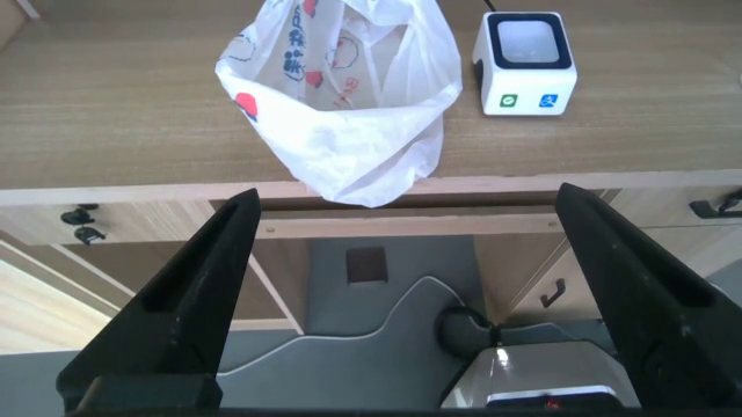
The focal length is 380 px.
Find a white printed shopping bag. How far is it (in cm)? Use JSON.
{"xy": [342, 99], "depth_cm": 47.2}
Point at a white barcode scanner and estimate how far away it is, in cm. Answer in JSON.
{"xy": [525, 64], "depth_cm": 41.9}
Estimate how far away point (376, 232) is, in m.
0.538
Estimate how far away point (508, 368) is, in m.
0.789
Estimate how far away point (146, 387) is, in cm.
6.5
